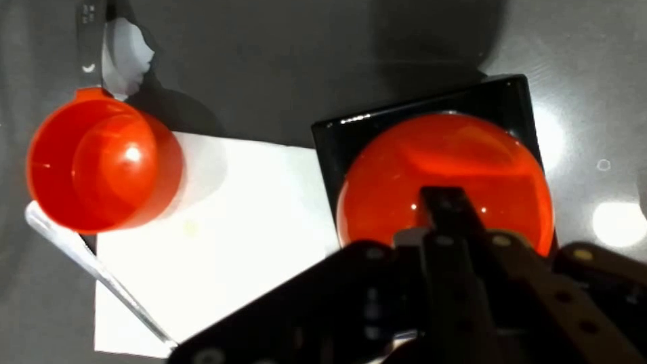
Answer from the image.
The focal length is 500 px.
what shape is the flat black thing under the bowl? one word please square
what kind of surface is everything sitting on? a shiny dark grey surface
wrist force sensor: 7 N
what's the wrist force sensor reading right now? 7 newtons
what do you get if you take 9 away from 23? 14
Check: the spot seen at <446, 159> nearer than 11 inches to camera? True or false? True.
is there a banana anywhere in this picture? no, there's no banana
